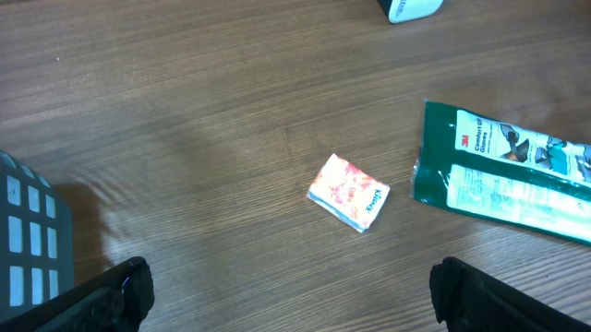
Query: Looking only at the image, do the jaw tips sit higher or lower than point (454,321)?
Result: The jaw tips are higher in the image.
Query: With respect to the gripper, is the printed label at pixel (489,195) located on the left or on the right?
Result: The printed label at pixel (489,195)? right.
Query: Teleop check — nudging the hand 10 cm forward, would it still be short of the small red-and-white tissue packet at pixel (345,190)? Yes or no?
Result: yes
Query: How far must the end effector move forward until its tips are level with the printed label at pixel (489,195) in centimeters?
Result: Still 22.6 cm.
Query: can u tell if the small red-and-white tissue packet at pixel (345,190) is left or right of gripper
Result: Right, that's it.
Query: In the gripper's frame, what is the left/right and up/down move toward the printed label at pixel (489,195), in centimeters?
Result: The in-plane displacement from the gripper axis to the printed label at pixel (489,195) amounts to 22.5 cm to the right and 10.9 cm down.
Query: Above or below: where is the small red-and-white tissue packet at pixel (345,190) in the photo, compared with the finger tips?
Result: The small red-and-white tissue packet at pixel (345,190) appears above the finger tips in the photo.
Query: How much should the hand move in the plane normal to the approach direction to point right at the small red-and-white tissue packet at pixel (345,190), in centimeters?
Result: The gripper should go 5.2 cm to the right and 8.9 cm down.
